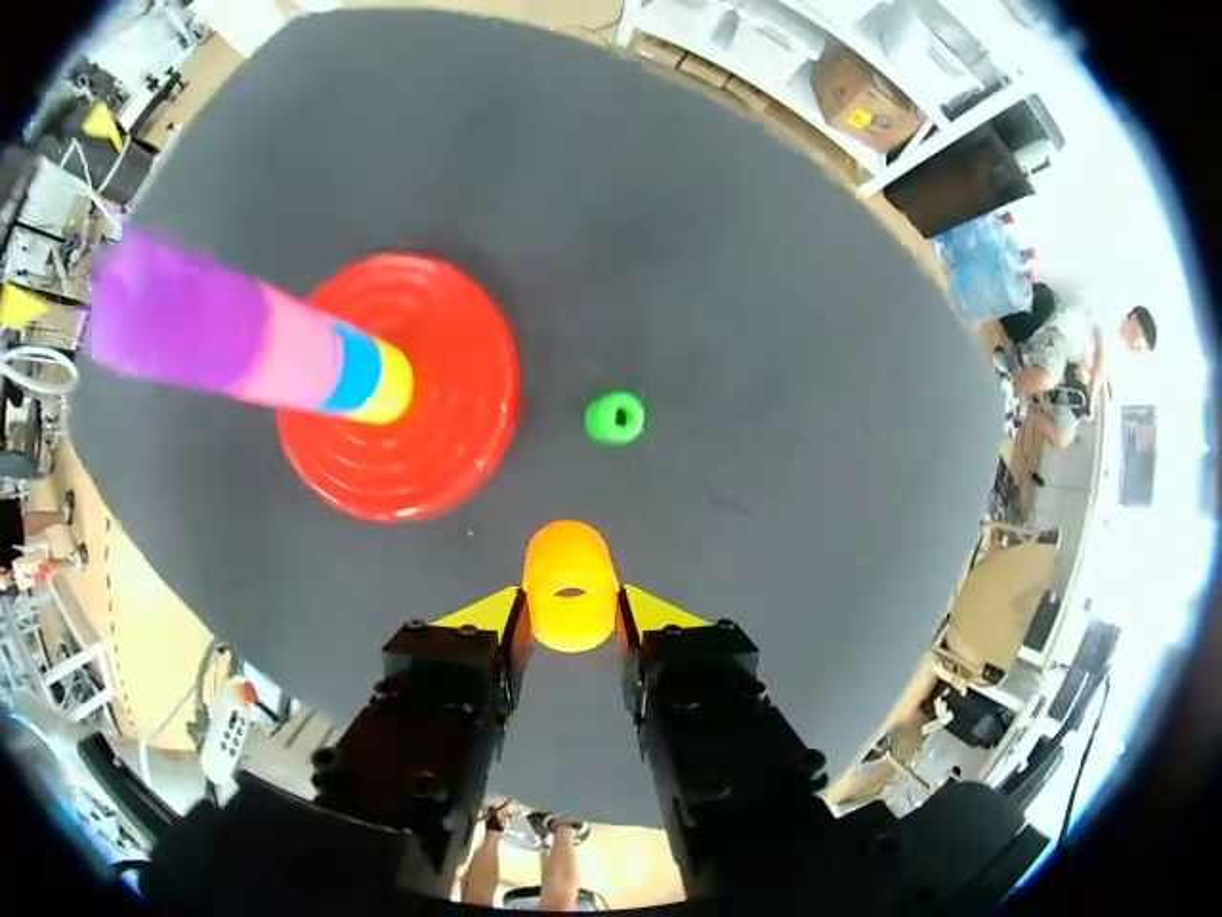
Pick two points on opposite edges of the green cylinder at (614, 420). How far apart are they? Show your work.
True span ≈ 2.7 cm
Opposite edges: (614, 392), (614, 444)
Span in the image = 444 - 392 = 52 px
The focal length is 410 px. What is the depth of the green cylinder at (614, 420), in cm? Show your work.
Distance from the camera = focal length * true span / span in the image = 410 * 2.7 / 52 = 21.3 cm
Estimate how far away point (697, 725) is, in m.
0.060
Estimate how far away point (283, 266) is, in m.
0.224
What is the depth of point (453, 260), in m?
0.243
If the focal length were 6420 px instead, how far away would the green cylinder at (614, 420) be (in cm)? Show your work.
Distance from the camera = focal length * true span / span in the image = 6420 * 2.7 / 52 = 333.3 cm
